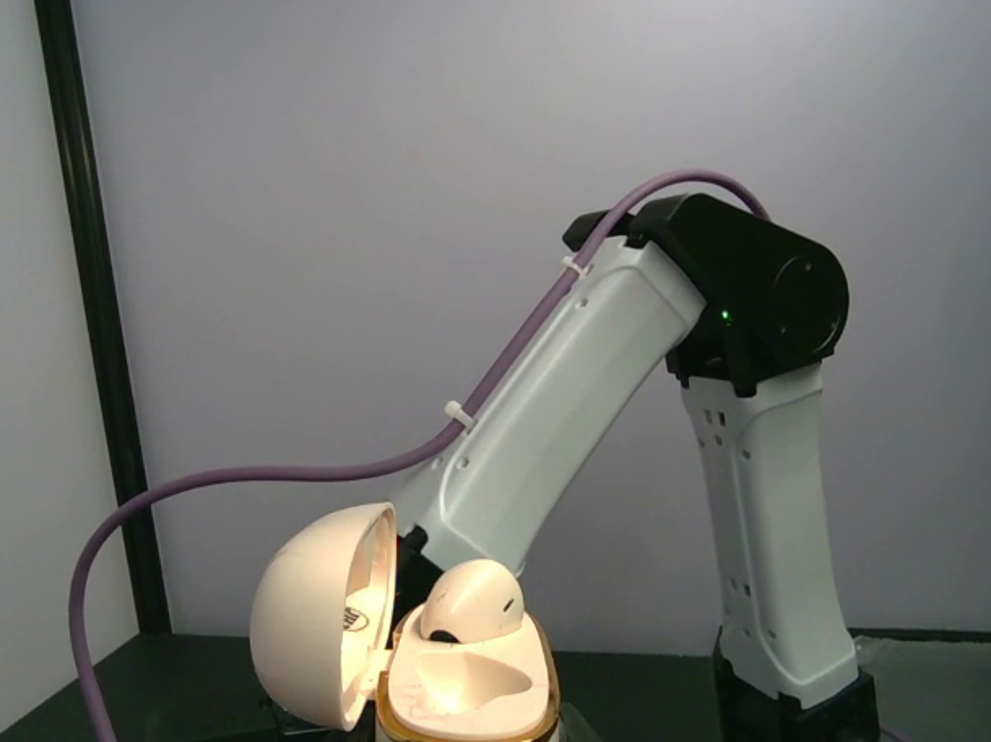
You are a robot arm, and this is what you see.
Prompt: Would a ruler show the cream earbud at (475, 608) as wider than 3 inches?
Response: No.

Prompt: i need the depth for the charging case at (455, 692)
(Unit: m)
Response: ~0.262 metres.

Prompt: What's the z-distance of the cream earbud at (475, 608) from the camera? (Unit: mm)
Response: ~276 millimetres.

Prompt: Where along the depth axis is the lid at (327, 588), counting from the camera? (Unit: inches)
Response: ~10.8 inches.

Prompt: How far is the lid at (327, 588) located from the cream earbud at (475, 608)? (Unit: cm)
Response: ~5.8 centimetres.

